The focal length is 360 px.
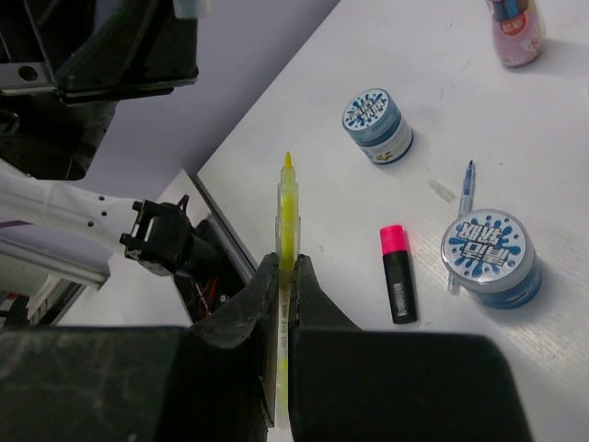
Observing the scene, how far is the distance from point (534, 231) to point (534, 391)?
134 millimetres

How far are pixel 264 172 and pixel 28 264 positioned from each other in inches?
19.47

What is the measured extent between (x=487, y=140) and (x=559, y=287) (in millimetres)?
171

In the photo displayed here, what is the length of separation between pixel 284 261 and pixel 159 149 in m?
0.678

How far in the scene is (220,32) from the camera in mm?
678

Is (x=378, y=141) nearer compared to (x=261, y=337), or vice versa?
(x=261, y=337)

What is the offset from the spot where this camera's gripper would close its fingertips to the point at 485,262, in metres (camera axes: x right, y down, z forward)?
(0.143, 0.014, 0.119)

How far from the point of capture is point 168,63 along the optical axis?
5.75 inches

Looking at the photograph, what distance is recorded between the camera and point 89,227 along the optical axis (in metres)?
0.436

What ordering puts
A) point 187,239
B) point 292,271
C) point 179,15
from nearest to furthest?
point 179,15 → point 292,271 → point 187,239

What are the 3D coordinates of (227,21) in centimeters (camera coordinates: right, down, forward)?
(-14.1, -37.1, 67.6)

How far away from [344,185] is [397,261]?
0.148 m

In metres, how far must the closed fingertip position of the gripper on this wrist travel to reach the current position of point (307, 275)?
0.033

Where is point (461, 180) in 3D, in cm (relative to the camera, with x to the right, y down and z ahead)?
(17.1, -4.1, 38.7)

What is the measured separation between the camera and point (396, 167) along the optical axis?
1.466 feet

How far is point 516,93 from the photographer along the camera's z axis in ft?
1.287

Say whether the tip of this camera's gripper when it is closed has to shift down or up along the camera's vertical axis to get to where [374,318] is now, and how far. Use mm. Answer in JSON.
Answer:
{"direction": "down", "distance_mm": 85}

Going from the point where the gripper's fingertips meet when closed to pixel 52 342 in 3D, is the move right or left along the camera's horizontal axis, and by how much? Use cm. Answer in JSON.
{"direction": "left", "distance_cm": 1.7}

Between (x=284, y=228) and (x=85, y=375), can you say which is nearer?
(x=85, y=375)

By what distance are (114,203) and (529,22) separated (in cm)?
50.6

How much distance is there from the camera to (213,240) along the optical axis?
0.592m

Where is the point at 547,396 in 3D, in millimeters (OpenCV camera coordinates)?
(183, 133, 267)

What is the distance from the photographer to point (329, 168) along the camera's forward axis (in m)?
0.516

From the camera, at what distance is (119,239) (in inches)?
17.51

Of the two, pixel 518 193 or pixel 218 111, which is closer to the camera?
pixel 518 193

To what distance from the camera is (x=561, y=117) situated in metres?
0.352

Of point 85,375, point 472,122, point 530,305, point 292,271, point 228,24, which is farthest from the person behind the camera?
point 228,24
